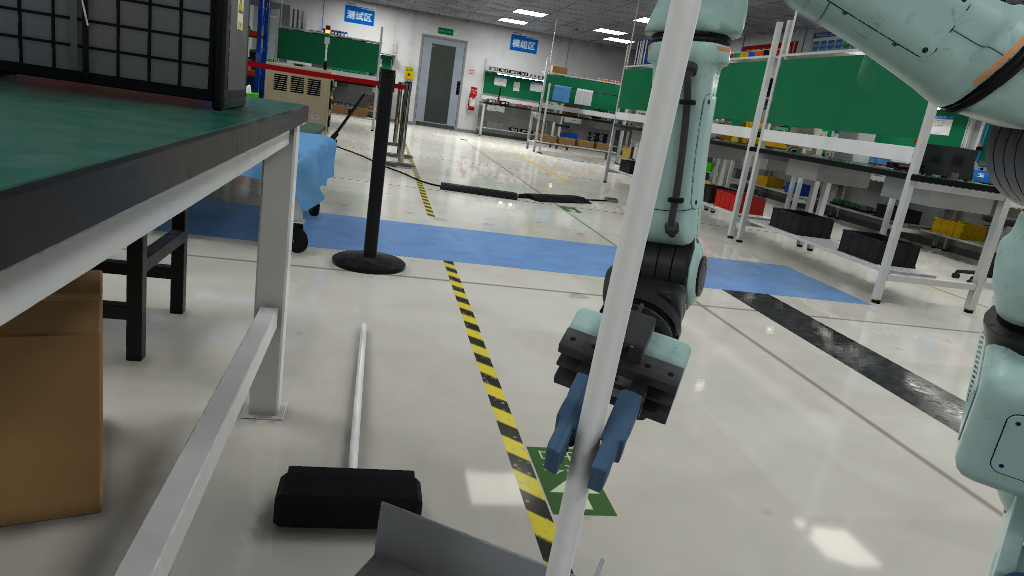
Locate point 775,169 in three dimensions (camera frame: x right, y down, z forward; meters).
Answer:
(2.303, -1.036, 6.050)

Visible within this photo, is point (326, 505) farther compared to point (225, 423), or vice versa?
point (326, 505)

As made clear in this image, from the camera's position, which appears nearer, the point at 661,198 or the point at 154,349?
the point at 661,198

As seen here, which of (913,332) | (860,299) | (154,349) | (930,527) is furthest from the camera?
(860,299)

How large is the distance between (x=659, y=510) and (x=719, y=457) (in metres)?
0.388

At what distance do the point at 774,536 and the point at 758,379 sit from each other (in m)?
1.087

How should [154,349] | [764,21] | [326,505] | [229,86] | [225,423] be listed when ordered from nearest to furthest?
[229,86] < [225,423] < [326,505] < [154,349] < [764,21]

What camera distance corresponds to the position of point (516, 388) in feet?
7.059

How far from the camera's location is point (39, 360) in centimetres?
116.5

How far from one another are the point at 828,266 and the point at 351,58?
371.12 inches

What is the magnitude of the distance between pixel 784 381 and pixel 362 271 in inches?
72.74

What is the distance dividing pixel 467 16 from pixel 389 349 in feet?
48.842

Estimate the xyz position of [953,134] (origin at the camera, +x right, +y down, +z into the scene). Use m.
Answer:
(4.870, -1.693, 7.635)

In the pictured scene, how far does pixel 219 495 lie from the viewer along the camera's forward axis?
1398 millimetres

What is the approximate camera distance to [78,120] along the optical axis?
0.633 meters

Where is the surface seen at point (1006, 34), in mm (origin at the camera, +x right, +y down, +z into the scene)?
(364, -187, 510)

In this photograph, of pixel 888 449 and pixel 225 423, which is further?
pixel 888 449

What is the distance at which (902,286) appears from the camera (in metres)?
5.000

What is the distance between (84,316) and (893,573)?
1.707 metres

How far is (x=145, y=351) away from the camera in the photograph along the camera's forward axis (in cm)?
196.6

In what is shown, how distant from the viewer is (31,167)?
38.4 centimetres

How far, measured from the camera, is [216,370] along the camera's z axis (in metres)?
1.956

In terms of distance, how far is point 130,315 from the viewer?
6.221ft
